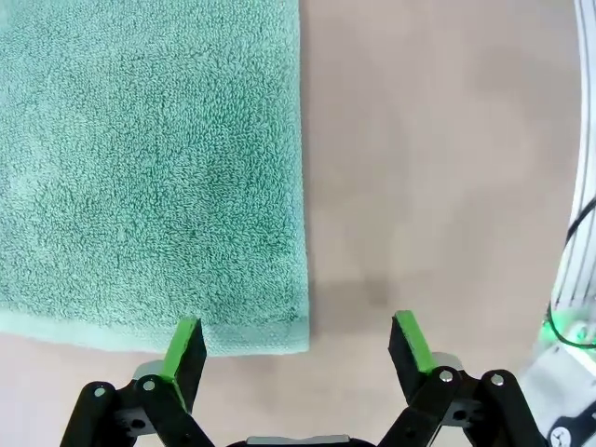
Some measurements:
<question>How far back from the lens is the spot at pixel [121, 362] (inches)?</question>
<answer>Its depth is about 6.6in.</answer>
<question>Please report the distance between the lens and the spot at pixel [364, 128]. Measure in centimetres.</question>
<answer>Roughly 12.8cm from the viewpoint.</answer>
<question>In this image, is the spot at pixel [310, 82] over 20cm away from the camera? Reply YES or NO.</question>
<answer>NO</answer>
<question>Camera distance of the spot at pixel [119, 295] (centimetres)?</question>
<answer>Depth: 15.2cm.</answer>
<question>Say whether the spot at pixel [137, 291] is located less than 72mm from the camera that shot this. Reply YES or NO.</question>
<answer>NO</answer>
